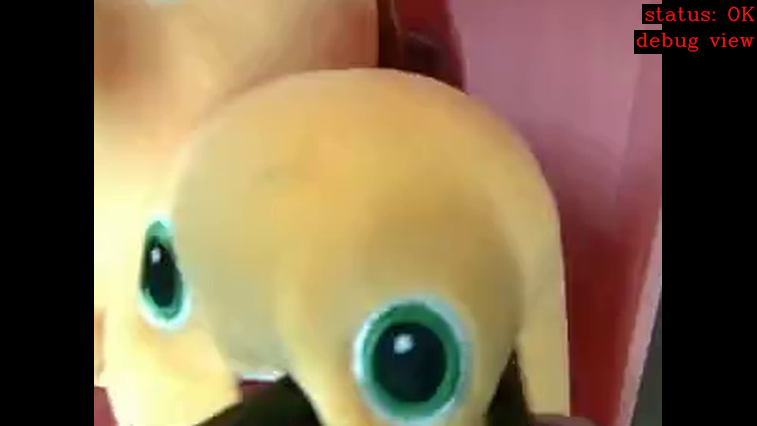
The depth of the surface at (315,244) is 5.0 inches.
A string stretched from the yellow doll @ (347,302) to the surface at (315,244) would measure 0.5 inches.
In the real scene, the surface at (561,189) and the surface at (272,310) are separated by 7.0 inches, point to point.
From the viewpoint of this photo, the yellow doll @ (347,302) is 4.8 inches away.
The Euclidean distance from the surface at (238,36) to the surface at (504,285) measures 3.3 inches.
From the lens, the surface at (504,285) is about 5.2 inches away.
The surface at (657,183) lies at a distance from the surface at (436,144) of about 3.0 inches.
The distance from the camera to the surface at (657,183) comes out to 7.2 inches.
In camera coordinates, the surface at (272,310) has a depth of 5.1 inches.
